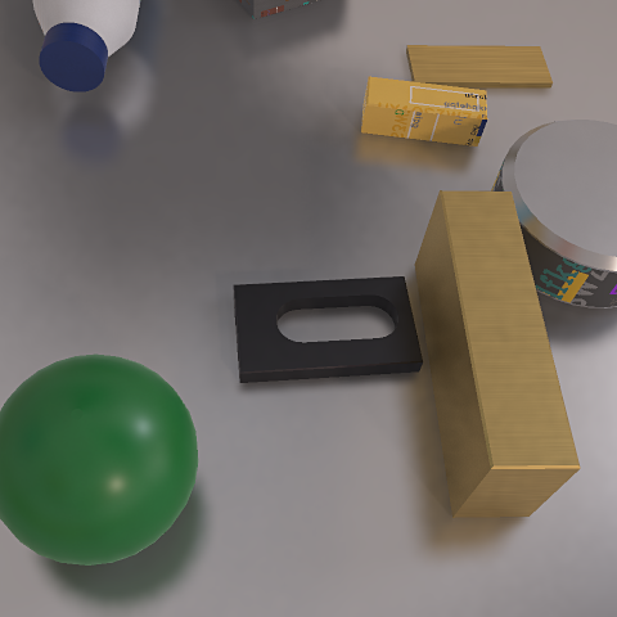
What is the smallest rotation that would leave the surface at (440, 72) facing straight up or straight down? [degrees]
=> approximately 0 degrees
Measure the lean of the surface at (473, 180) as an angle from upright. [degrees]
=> approximately 90 degrees
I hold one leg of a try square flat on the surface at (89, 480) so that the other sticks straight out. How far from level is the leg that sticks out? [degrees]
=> approximately 54 degrees
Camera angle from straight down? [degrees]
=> approximately 33 degrees
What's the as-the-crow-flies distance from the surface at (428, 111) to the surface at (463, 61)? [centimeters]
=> approximately 6.4 cm
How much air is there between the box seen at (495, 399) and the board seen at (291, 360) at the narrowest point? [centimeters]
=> approximately 0.5 cm
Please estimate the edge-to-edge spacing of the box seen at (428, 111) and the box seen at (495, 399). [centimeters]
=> approximately 7.3 cm
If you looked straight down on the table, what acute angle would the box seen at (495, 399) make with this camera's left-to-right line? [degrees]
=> approximately 87 degrees
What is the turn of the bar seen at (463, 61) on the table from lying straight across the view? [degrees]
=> approximately 4 degrees
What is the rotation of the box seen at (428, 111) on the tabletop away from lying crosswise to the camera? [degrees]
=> approximately 5 degrees
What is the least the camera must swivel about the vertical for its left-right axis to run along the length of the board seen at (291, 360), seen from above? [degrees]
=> approximately 7 degrees
